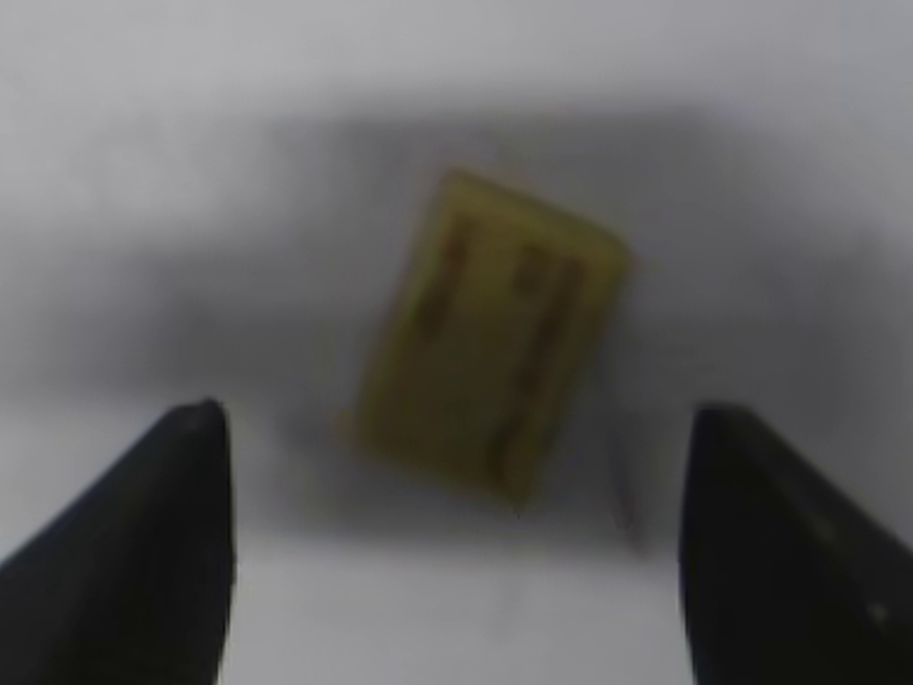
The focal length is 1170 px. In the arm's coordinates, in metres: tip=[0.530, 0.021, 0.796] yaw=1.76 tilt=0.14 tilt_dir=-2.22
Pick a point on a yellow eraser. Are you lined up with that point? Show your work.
Yellow eraser: pixel (494, 336)
Where the gripper would land: (467, 430)
Offset right in the image ≈ 0.002 m
Offset up in the image ≈ 0.012 m
Image right, in the arm's axes = (cos(yaw), sin(yaw)) = (cos(1.76), sin(1.76)) = (-0.188, 0.982)
Image up, in the arm's axes = (-sin(yaw), cos(yaw)) = (-0.982, -0.188)
Move = offset right × image right + offset up × image up = 0.002 × (-0.188, 0.982) + 0.012 × (-0.982, -0.188) = (-0.012, 0.000) m
Target = tip + move = (0.530, 0.021) + (-0.012, 0.000) = (0.518, 0.021) m
Length of the move = √((-0.012)² + 0.000²) = 0.012 m
Lined up (within 0.02 m)? 0.012 < 0.02, so yes
